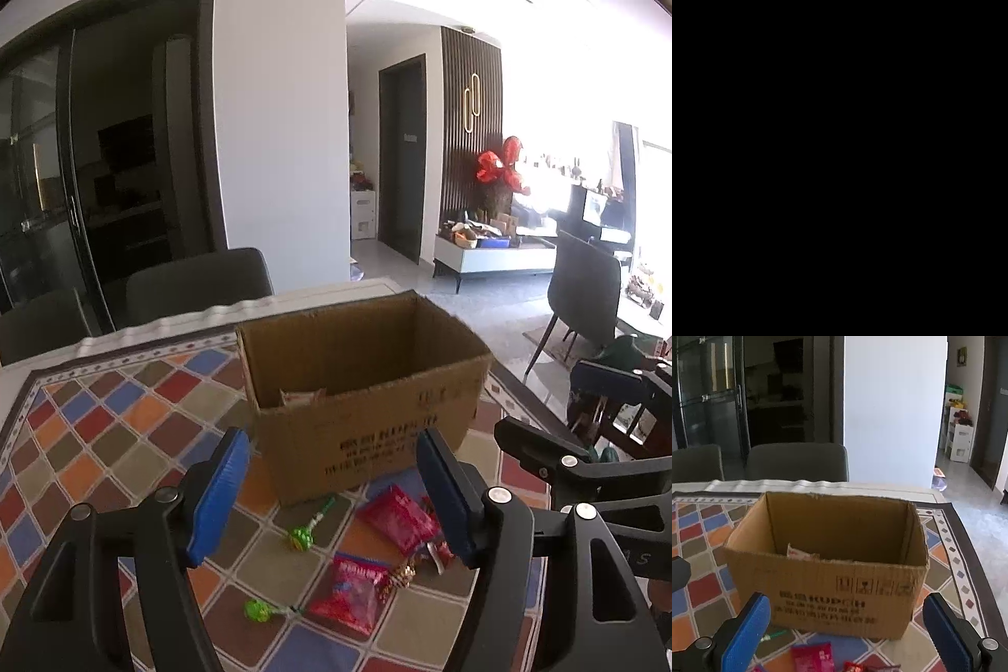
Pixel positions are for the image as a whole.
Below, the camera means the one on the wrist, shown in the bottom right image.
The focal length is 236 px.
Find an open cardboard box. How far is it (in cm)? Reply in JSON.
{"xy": [843, 591], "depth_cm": 25.2}
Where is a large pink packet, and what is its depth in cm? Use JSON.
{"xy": [814, 668], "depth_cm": 26.2}
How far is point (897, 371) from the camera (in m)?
1.12
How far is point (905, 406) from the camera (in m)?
1.24
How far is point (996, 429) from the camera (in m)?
2.48
